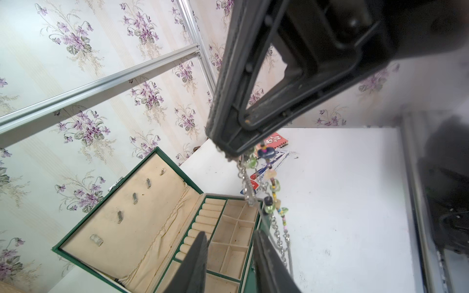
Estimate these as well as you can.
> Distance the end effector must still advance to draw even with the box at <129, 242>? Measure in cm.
Approximately 14 centimetres.
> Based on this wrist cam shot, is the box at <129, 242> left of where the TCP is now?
Yes.
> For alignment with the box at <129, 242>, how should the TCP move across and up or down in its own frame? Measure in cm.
Left by 19 centimetres; down by 21 centimetres.
